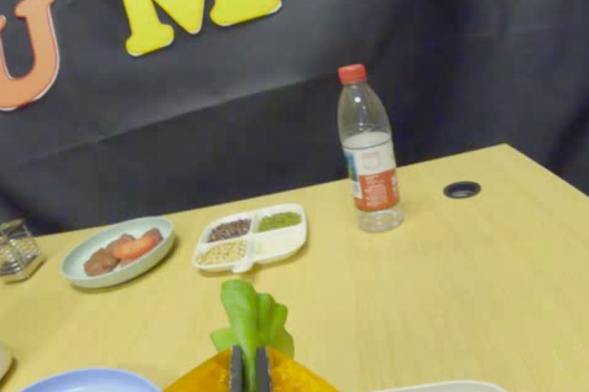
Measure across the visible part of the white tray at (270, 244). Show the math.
Actual size: about 17.1 cm
Edge pixels: (192, 253), (307, 227)
Size in the image = sqrt((307 - 192)^2 + (253 - 227)^2) = 118 px
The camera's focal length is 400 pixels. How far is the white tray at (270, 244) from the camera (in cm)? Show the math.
Distance from the camera = focal length * actual size / size in the image = 400 * 17.1 / 118 = 58.0 cm
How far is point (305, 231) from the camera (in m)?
0.54
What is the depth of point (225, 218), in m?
0.65
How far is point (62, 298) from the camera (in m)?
0.54
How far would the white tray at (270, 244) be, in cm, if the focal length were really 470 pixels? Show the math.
Distance from the camera = focal length * actual size / size in the image = 470 * 17.1 / 118 = 68.1 cm
